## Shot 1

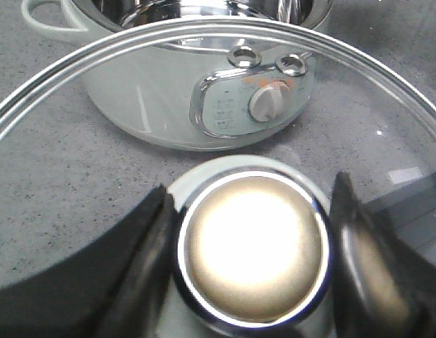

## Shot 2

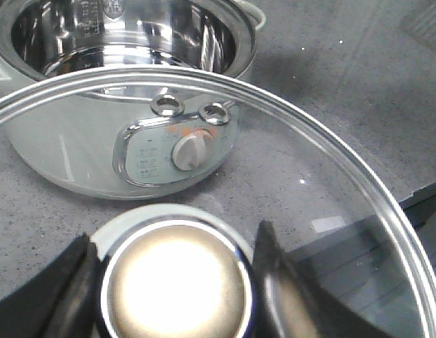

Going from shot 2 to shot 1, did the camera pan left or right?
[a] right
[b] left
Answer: [b] left
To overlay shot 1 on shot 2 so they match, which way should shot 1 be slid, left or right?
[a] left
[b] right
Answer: [a] left
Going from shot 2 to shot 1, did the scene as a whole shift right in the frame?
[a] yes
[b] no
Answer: [a] yes
